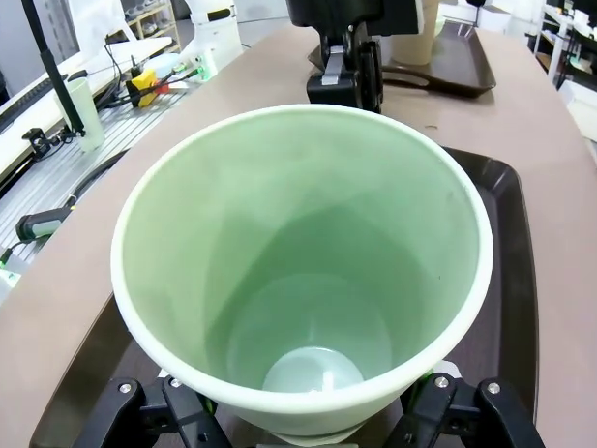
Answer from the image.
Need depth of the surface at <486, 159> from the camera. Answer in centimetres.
30.3 cm.
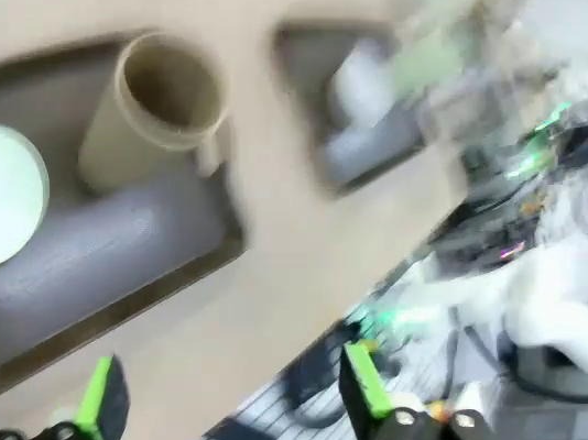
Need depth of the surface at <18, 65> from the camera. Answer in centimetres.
33.3 cm.
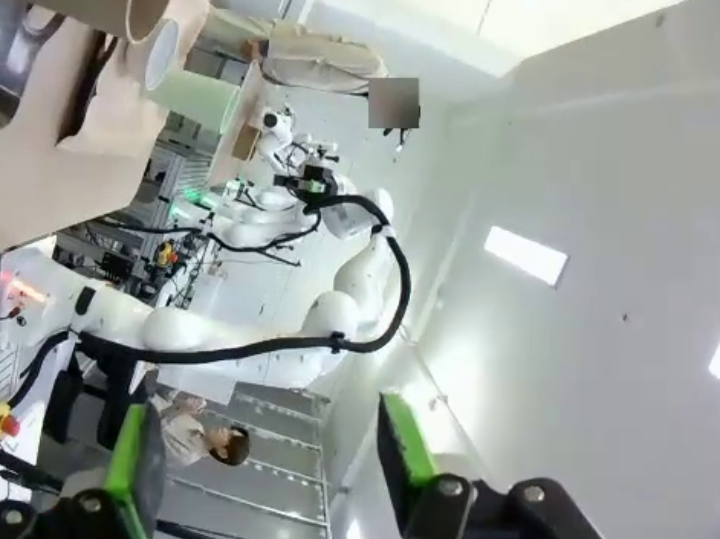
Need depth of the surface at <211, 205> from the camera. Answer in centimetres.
284.3 cm.
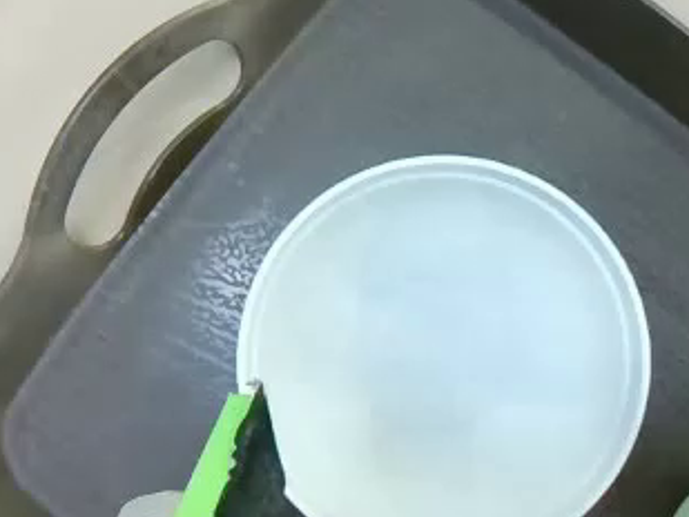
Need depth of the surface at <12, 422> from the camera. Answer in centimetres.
27.1 cm.
